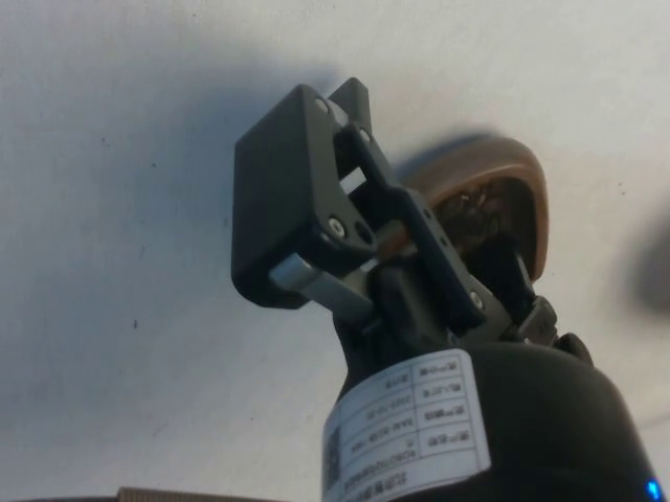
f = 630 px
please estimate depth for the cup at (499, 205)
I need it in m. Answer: Roughly 0.280 m.
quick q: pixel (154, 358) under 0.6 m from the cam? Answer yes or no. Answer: Yes.
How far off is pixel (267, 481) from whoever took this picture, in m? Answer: Roughly 0.404 m.
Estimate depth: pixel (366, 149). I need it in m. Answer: Roughly 0.191 m.
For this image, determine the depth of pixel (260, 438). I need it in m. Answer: Roughly 0.374 m.
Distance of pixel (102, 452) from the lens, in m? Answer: Roughly 0.353 m.
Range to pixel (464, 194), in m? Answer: Roughly 0.273 m.
